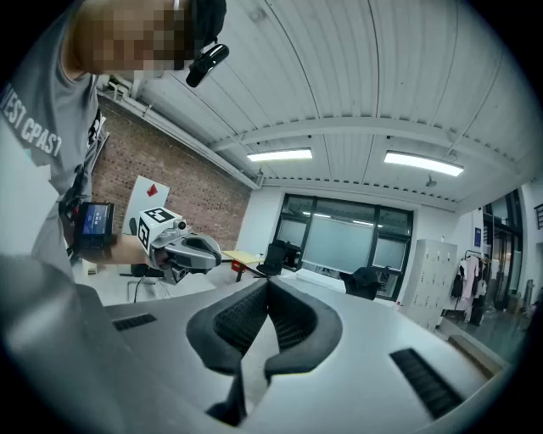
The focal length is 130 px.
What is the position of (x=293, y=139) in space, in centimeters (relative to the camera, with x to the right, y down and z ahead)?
(42.6, -132.1, 204.0)

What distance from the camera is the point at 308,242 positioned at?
11.393 feet

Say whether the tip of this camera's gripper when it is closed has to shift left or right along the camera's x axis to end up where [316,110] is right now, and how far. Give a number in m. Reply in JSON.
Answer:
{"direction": "right", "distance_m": 0.613}

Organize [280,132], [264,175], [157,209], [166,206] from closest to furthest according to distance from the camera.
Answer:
1. [157,209]
2. [280,132]
3. [166,206]
4. [264,175]

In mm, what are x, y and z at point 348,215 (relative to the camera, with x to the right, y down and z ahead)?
(2140, 24, 3183)

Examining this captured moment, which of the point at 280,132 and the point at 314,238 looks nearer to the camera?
the point at 280,132

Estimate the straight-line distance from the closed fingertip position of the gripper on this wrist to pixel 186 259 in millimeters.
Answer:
165

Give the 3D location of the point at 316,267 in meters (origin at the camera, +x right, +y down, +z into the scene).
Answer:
(1.252, 1.422, 3.217)

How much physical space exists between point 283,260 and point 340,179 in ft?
8.24

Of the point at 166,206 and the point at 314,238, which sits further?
the point at 314,238

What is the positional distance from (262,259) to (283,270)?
125.9cm

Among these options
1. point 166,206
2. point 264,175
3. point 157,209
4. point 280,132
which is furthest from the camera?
point 264,175

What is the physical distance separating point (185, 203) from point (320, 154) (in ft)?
9.88

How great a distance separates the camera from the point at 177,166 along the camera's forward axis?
7.458 ft

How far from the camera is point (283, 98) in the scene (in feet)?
4.30

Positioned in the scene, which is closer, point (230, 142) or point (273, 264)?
point (230, 142)

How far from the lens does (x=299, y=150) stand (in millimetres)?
1751

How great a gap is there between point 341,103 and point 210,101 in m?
1.85

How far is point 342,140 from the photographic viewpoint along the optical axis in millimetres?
1699

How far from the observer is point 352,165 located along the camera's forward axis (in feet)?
7.24

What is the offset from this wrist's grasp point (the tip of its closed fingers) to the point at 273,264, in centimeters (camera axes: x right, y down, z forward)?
(10.9, 123.2, 305.9)

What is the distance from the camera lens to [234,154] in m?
3.00

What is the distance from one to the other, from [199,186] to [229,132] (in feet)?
4.67

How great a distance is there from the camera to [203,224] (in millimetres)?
3055

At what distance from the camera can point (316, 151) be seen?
217.7 centimetres

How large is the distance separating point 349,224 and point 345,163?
1.64m

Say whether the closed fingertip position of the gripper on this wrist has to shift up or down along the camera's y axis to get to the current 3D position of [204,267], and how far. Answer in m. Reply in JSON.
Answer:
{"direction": "down", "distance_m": 0.037}
